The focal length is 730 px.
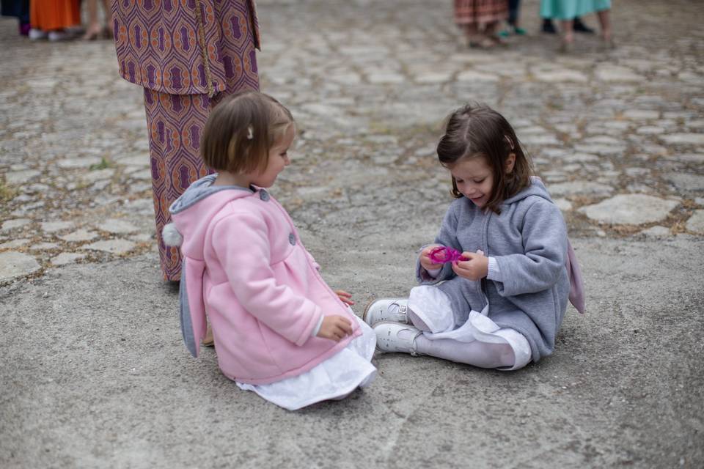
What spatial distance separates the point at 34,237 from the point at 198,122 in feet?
4.21

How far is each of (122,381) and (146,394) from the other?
0.41 ft

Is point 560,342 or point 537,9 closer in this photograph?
point 560,342

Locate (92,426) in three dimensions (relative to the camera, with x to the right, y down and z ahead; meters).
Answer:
(-0.75, 0.56, 2.11)

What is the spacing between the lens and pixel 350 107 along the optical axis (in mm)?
5742

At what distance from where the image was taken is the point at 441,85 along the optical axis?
632cm

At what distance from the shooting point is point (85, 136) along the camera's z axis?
5.12 meters

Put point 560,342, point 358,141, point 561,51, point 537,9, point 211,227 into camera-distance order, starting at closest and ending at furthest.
point 211,227 < point 560,342 < point 358,141 < point 561,51 < point 537,9

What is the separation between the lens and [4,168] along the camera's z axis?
441cm

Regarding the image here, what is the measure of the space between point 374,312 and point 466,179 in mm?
632

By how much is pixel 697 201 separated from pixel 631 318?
4.46 feet

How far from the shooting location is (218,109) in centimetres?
211

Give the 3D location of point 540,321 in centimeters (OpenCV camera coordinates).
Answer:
(61, 28, 233)

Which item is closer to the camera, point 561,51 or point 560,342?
point 560,342

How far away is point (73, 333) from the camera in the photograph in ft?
8.65

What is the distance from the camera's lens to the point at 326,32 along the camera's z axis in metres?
9.11

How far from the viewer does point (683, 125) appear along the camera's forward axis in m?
4.94

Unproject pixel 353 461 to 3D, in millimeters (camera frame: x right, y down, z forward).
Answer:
(5, 612, 1956)

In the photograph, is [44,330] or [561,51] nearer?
[44,330]

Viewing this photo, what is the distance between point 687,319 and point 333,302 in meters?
1.32

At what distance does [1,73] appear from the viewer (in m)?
6.88

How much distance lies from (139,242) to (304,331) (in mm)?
1650

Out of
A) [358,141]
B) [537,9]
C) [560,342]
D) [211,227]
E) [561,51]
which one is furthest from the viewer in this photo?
[537,9]
